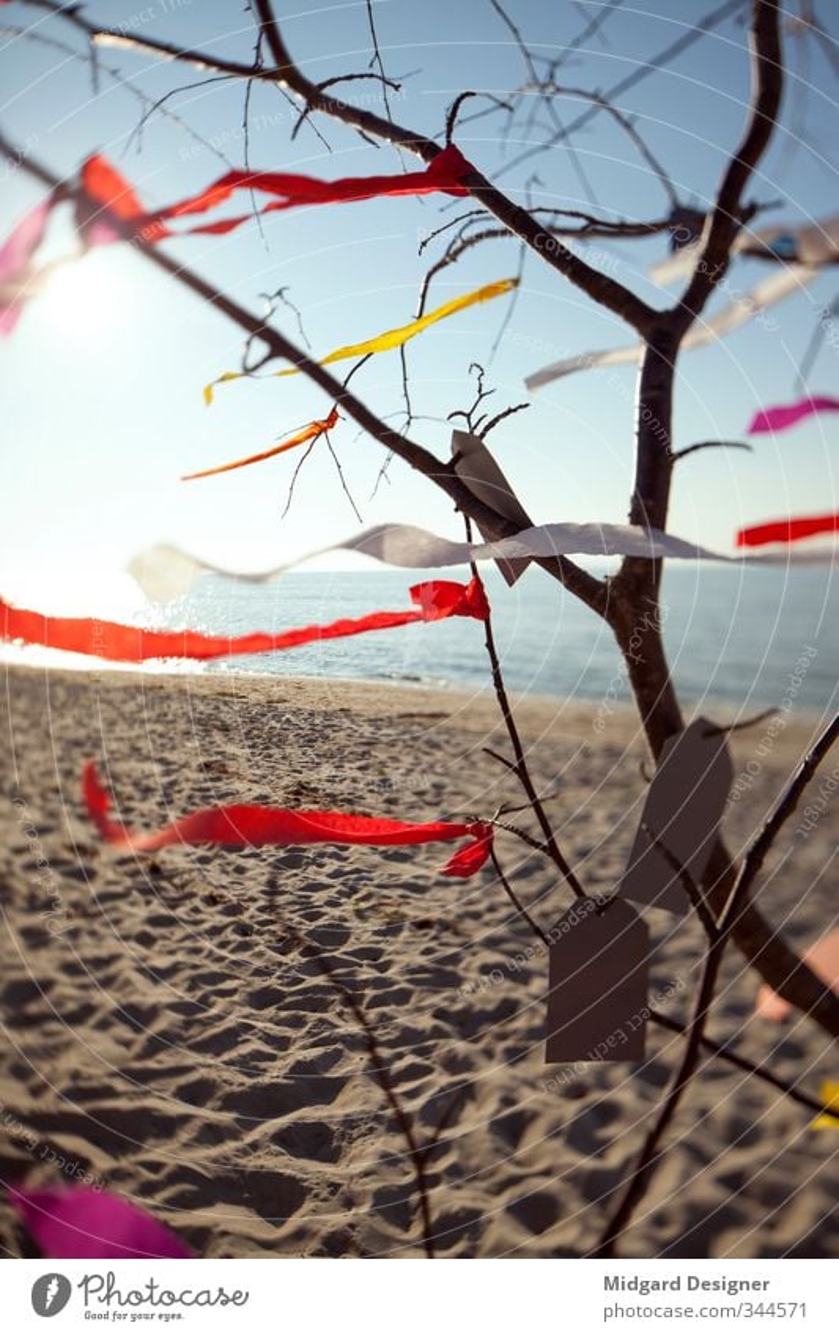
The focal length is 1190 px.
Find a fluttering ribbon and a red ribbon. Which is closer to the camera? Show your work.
Fluttering ribbon: at (449, 553), depth ≈ 61.2 cm
Red ribbon: at (287, 828), depth ≈ 68.5 cm
Comparison: 61.2 < 68.5
Closer to the camera: fluttering ribbon
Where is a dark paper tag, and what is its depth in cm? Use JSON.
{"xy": [680, 817], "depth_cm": 63.2}
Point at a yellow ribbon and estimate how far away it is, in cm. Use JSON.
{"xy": [388, 335], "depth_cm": 62.5}
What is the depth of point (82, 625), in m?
0.67
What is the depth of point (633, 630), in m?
0.62
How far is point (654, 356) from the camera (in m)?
0.61
